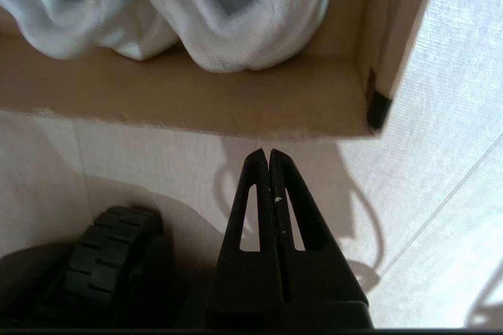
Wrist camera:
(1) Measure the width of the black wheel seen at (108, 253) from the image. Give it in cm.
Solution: 6.1 cm
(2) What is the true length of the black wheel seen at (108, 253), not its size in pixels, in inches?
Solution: 4.2 in
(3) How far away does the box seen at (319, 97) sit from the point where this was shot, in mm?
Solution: 164 mm
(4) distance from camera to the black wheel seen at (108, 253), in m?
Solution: 0.304 m
